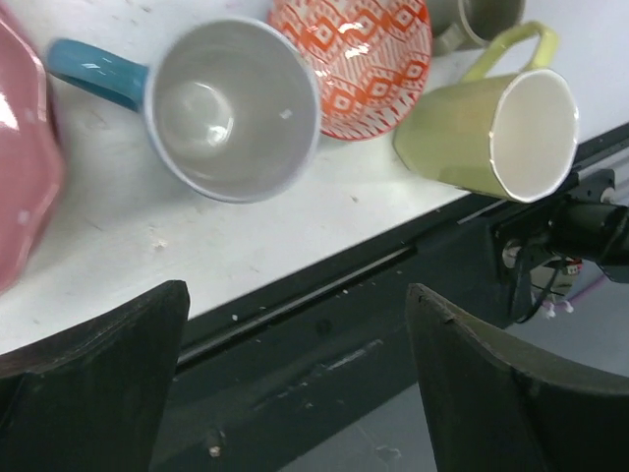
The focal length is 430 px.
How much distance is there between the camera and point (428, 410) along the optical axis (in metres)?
0.120

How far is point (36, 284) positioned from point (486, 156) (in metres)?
0.287

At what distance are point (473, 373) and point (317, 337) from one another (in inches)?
11.24

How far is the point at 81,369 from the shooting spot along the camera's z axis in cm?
8.0

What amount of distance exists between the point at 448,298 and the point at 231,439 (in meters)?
0.241

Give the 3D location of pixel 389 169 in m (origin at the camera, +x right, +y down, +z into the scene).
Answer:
(0.064, -0.056, 0.362)

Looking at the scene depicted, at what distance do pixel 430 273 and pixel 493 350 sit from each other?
33.3 cm

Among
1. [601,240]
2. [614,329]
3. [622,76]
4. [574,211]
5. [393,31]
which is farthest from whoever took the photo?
[614,329]

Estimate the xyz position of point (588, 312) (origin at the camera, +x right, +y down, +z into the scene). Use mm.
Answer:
(356, 99, 550)

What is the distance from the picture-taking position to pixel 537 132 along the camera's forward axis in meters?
0.297

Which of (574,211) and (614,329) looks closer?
(574,211)

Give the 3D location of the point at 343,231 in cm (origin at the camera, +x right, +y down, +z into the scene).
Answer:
(2.4, -0.4, 35.5)

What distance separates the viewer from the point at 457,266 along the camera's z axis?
1.389 feet

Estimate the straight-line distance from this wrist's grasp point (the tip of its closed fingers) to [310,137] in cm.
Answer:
9.3

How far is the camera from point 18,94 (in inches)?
7.40

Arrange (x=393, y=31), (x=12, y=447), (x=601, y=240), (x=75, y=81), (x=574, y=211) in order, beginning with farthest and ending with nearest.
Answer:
1. (x=574, y=211)
2. (x=601, y=240)
3. (x=393, y=31)
4. (x=75, y=81)
5. (x=12, y=447)

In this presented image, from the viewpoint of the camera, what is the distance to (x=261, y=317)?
0.338 m

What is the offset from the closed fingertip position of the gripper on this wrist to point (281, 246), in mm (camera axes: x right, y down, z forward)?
(-19, -11, 182)

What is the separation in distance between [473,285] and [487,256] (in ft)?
0.112

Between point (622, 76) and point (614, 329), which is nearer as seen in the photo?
point (622, 76)

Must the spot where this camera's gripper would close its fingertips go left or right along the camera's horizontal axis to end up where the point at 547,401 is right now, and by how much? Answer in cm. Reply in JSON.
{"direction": "right", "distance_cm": 4.0}

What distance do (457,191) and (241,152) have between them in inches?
8.72

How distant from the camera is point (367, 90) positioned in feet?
1.028

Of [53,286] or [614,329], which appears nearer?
[53,286]

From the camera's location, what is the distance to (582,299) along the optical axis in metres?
0.536

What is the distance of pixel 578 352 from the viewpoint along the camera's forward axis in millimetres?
562

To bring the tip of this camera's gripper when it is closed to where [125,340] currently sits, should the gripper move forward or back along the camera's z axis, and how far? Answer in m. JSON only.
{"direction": "back", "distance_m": 0.050}
